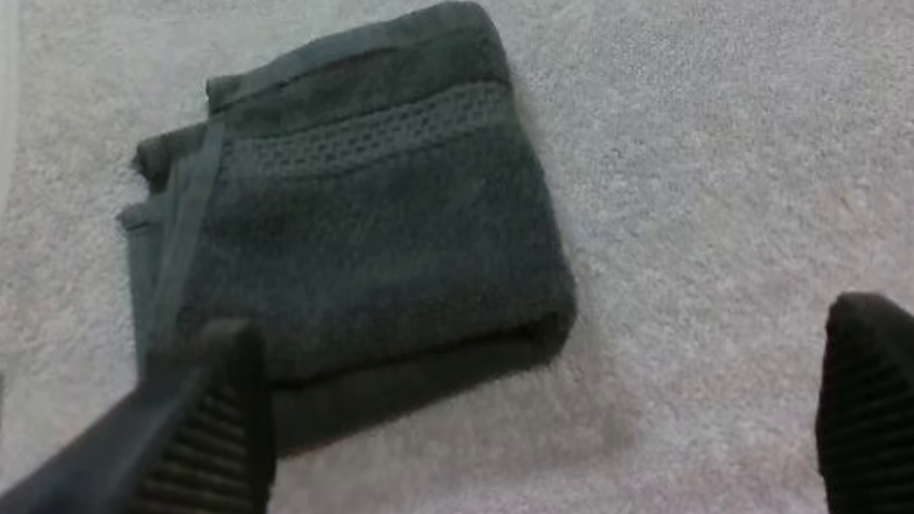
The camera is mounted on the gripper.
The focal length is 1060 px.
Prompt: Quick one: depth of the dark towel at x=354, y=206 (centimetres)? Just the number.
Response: 36.2

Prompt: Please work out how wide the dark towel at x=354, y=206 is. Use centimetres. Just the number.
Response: 14.8

